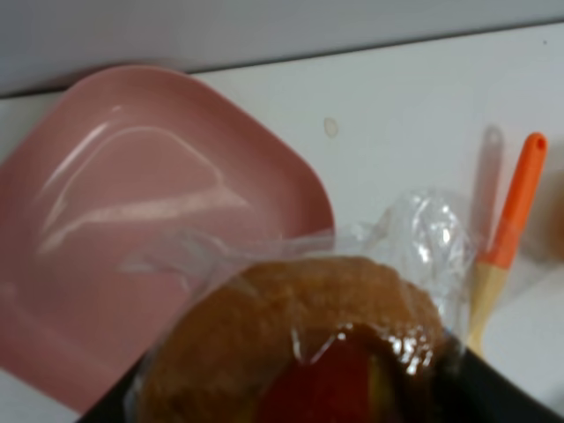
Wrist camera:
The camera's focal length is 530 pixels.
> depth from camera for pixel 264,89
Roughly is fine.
~26 cm
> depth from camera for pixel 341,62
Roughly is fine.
~28 cm
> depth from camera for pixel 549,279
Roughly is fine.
~31 cm
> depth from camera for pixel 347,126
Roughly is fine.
~27 cm
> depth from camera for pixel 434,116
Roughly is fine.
~29 cm
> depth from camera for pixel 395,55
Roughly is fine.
~29 cm
